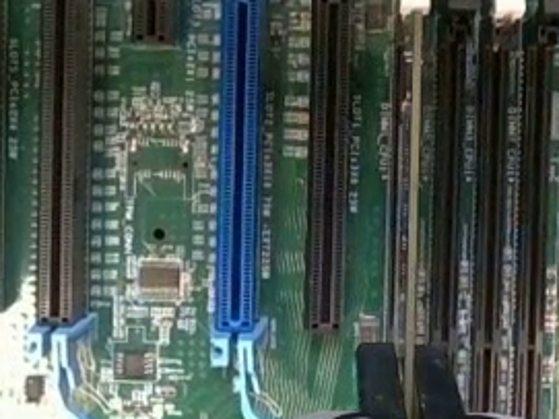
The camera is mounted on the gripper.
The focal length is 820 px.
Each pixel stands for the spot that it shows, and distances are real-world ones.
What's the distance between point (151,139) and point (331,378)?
roughly 71 mm
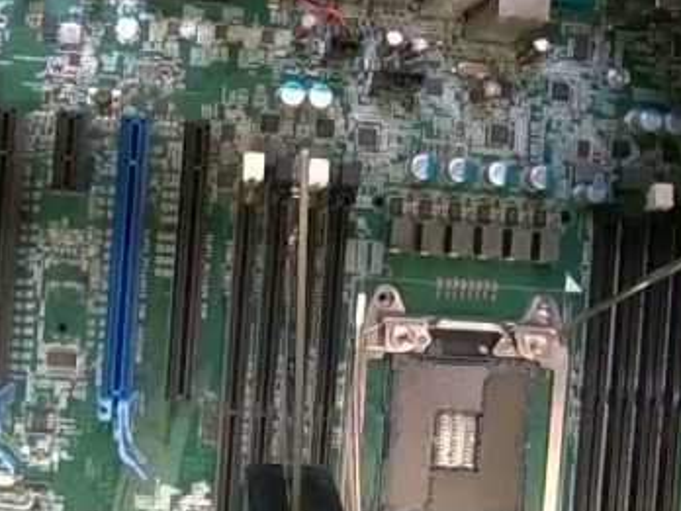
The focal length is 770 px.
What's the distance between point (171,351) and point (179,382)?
roughly 11 mm
